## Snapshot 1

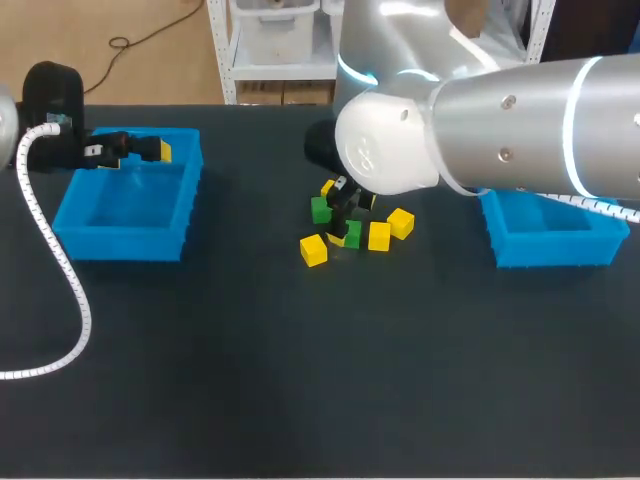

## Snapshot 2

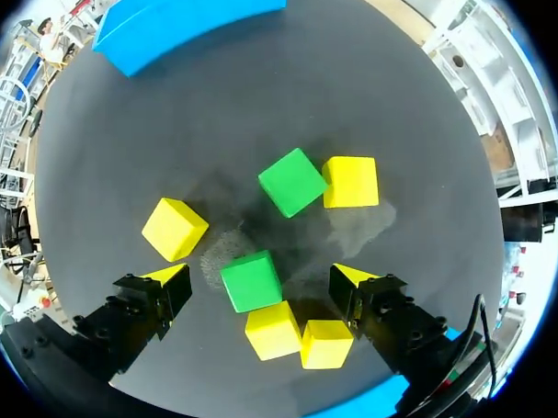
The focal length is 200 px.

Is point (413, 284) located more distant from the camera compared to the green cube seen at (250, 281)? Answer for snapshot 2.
yes
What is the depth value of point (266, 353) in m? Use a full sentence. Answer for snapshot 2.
The distance from the camera to point (266, 353) is 0.098 metres.
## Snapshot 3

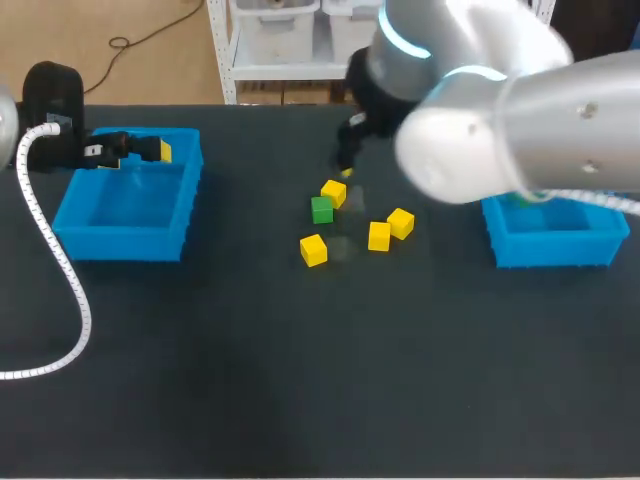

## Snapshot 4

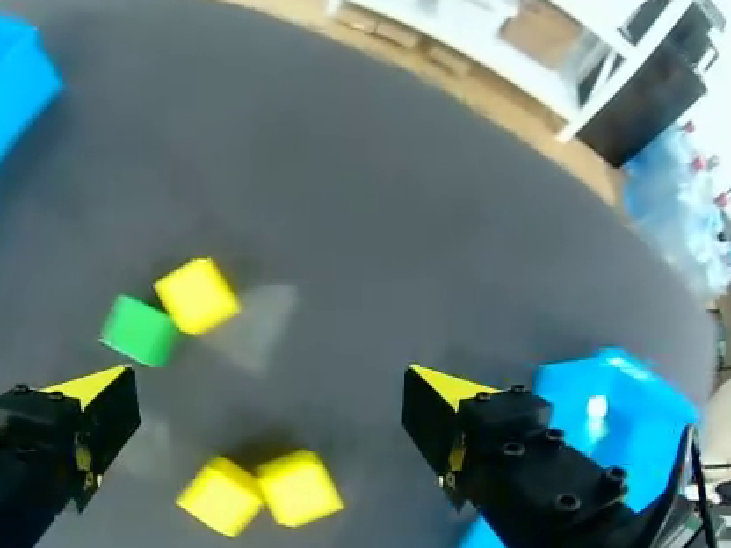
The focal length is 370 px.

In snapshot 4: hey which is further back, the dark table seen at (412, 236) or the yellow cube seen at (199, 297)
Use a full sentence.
Checking the dark table seen at (412, 236) against the yellow cube seen at (199, 297), the farther from the camera turns out to be the dark table.
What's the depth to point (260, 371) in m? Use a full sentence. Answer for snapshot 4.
Measured from the camera, point (260, 371) is 0.200 metres away.
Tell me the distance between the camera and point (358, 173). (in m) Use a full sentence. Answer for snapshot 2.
The camera sees point (358, 173) at a depth of 0.104 metres.
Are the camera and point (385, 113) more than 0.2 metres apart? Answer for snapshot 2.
no
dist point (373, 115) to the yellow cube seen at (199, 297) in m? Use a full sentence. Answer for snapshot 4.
The actual distance between point (373, 115) and the yellow cube seen at (199, 297) is close to 0.183 metres.
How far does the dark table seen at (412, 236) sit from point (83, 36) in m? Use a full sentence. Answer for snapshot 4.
Going straight from point (83, 36) to the dark table seen at (412, 236) covers 0.357 metres.
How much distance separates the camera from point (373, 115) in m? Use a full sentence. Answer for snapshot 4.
The scene depth at point (373, 115) is 0.262 metres.
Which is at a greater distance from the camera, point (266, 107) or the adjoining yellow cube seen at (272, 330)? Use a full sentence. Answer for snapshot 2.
In terms of distance to the camera, between point (266, 107) and the adjoining yellow cube seen at (272, 330) the larger belongs to point (266, 107).
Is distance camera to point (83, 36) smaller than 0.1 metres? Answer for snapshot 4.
no
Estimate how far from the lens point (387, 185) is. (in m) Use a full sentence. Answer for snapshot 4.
Point (387, 185) sits 0.248 metres from the camera.
